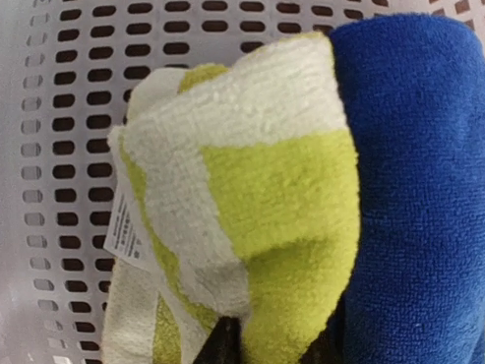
Q: How much should the hand move up or down, in its own frame, to line up with the white perforated basket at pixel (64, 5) in mm?
A: 101 up
Q: distance from camera to the blue towel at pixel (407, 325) in mm? Leave out the unit.
A: 81
Q: How much do the fingers need to go left or right to get in line with the white perforated basket in mm?
A: 90 left
